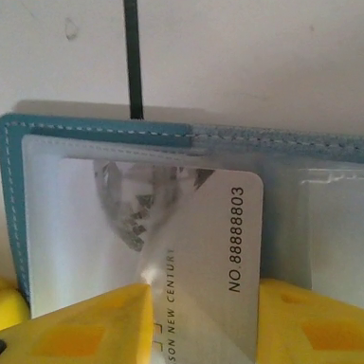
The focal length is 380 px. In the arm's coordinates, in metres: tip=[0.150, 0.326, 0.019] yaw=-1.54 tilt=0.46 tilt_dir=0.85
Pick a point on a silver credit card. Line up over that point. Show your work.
Silver credit card: at (201, 218)
Going straight down, the gripper lands at: (199, 302)
Offset right in the picture ≈ 0.001 m
Offset up in the picture ≈ 0.023 m
Picture right, in the arm's axes = (cos(yaw), sin(yaw)) = (cos(-1.54), sin(-1.54)) = (0.031, -1.000)
Picture up, in the arm's axes = (-sin(yaw), cos(yaw)) = (1.000, 0.031)
Move = offset right * picture right + offset up * picture up = 0.001 * (0.031, -1.000) + 0.023 * (1.000, 0.031) = (0.023, 0.000) m
Goal = tip + move = (0.150, 0.326) + (0.023, 0.000) = (0.173, 0.326) m
Length of the move = sqrt(0.023^2 + 0.000^2) = 0.023 m
Lined up to begin with (within 0.02 m)? 0.023 >= 0.02, so no
